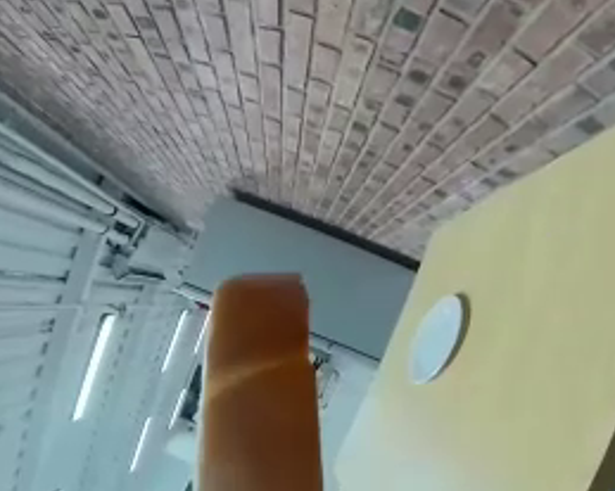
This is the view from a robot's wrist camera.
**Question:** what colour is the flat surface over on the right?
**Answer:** pale yellow

**Question:** For this image, determine the depth of the plate @ [435, 338]. In m, please.
**Answer:** It's 0.58 m away.

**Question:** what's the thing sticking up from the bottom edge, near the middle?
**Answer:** it looks like an orange-brown finger or jaw of the gripper.

**Question:** The spot at pixel [3, 250] or the spot at pixel [174, 148], farther from camera?
**Answer:** My answer is the spot at pixel [3, 250].

**Question:** What's the range from the camera to the spot at pixel [22, 247]? In m, please.
**Answer:** 2.26 m or so.

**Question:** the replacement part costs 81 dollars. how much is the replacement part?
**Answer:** it costs 81 dollars.

**Question:** Which of the spot at pixel [442, 155] and the spot at pixel [533, 84] is at the greater distance from the camera?
**Answer:** The spot at pixel [442, 155] is further.

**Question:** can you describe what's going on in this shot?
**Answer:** it's a tilted view of an indoor space, with a brick wall across the top and bright strip lights on the lower left. a round white disc sits on a pale yellow surface on the right, and an orange-brown piece pokes up from the bottom. there's a flat grey panel in the middle, by the bricks.

